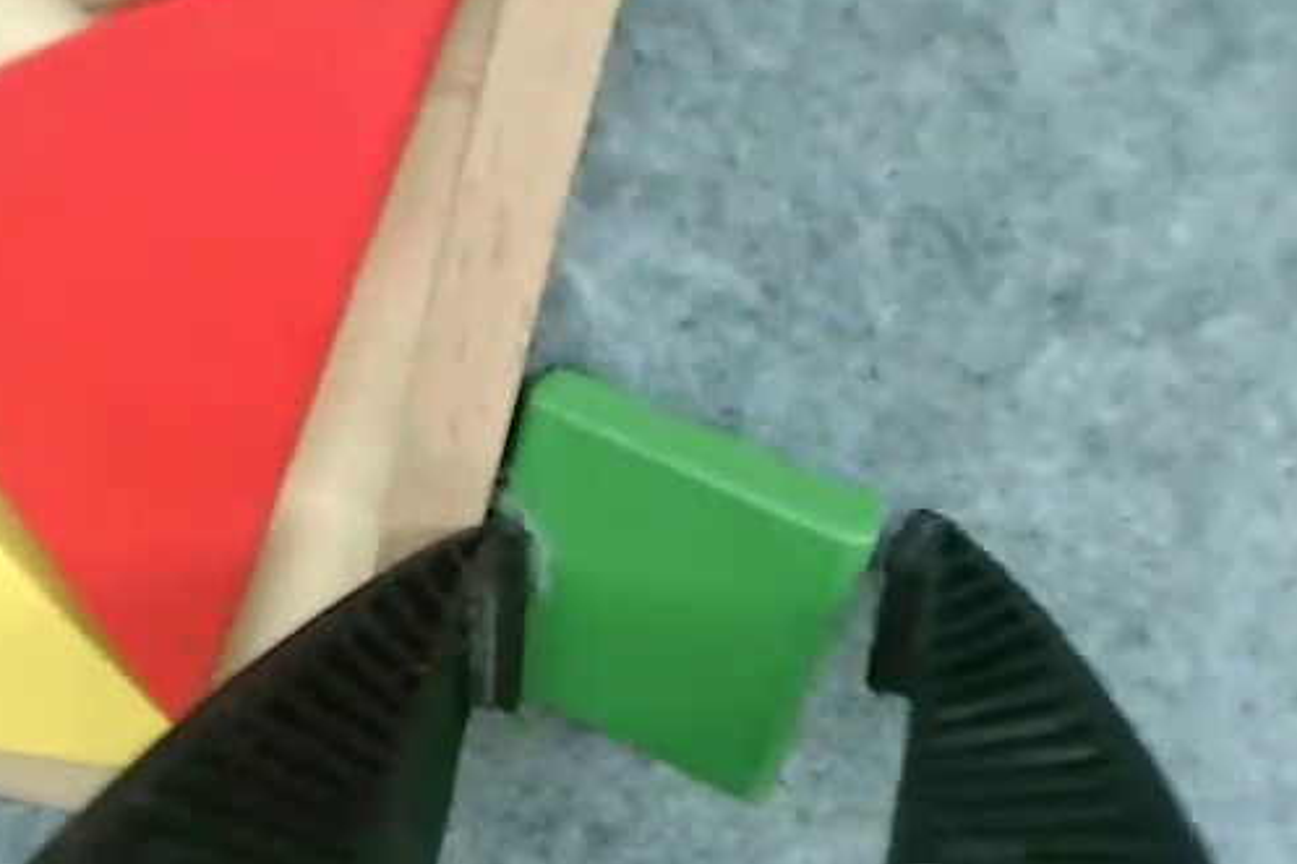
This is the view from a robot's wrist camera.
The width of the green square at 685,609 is 3.5 centimetres.
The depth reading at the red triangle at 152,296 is 10.3 centimetres.
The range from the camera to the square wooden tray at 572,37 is 9.3 centimetres.
